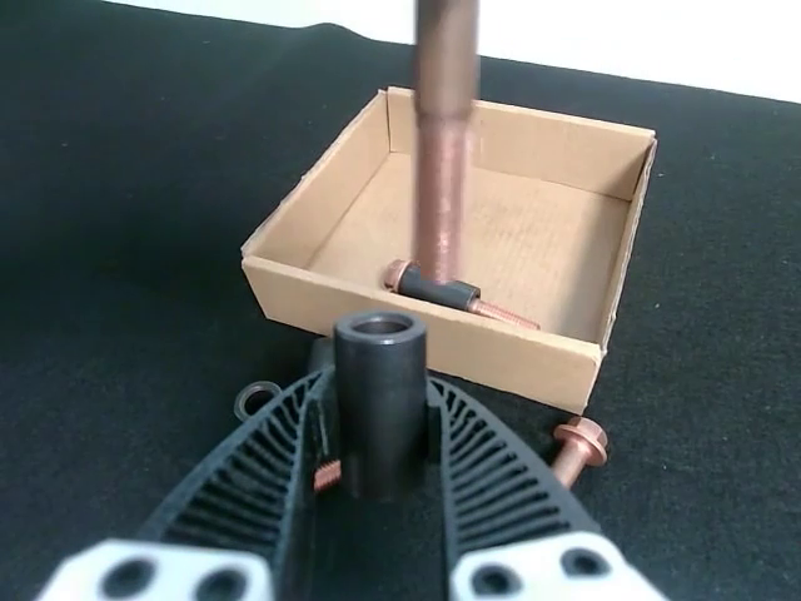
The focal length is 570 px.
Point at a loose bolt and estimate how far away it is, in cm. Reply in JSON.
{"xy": [576, 446], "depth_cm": 21.4}
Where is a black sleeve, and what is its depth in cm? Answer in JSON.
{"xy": [379, 420], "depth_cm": 11.5}
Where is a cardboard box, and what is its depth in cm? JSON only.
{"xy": [314, 301], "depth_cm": 24.0}
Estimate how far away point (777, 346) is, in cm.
24.2
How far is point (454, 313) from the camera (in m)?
0.221
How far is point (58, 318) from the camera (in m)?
0.290
